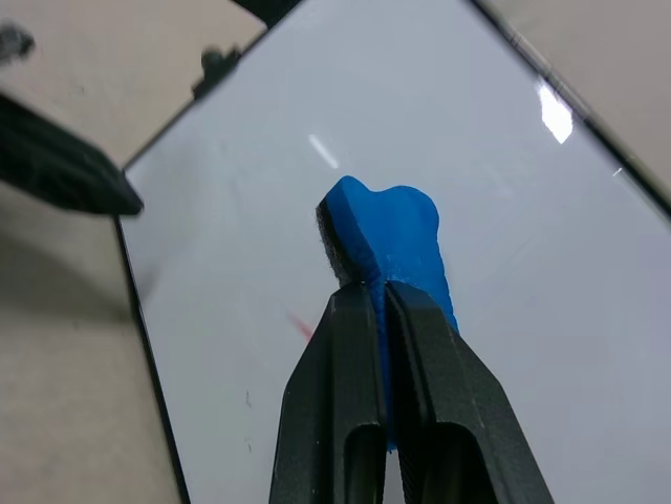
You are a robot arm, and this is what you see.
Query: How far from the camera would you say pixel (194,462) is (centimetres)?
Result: approximately 17.2 centimetres
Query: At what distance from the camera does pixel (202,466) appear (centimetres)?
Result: approximately 16.9 centimetres
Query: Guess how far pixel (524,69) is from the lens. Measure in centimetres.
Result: approximately 15.3 centimetres
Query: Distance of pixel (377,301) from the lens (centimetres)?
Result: approximately 9.4 centimetres
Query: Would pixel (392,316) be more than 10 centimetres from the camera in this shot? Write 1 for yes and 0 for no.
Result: 0
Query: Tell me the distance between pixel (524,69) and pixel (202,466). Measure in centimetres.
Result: approximately 20.1 centimetres
